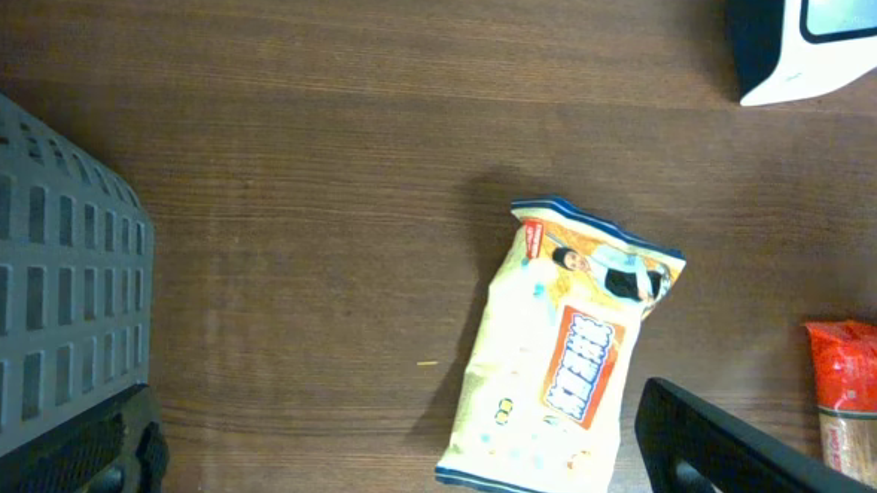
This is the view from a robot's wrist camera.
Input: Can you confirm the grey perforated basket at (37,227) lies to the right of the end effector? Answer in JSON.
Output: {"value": false}
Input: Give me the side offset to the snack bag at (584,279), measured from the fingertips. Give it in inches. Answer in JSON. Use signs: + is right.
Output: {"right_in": 5.0}
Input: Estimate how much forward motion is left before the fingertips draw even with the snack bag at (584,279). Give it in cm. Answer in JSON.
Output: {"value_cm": 22.1}
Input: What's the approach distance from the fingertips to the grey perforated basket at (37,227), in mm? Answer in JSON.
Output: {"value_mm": 112}
